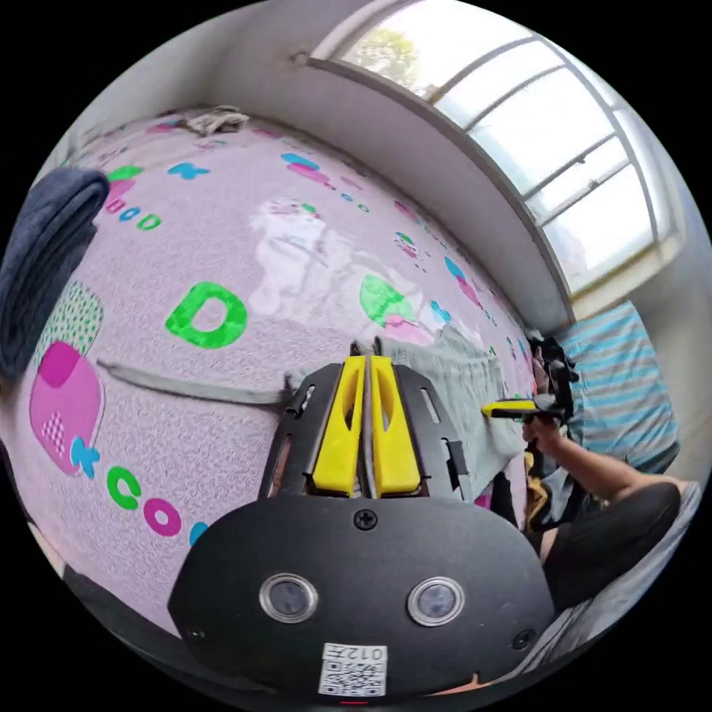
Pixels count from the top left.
The surface at (470, 432) and the surface at (245, 250): which one is nearer to the camera?
The surface at (245, 250)
Who's closer to the camera, the surface at (512, 298) or the surface at (394, 328)?
The surface at (394, 328)
Estimate, in the real 3D scene, the distance from the surface at (512, 298) to the surface at (452, 319). Roughly is fine. Spell it out.
One hundred eight centimetres
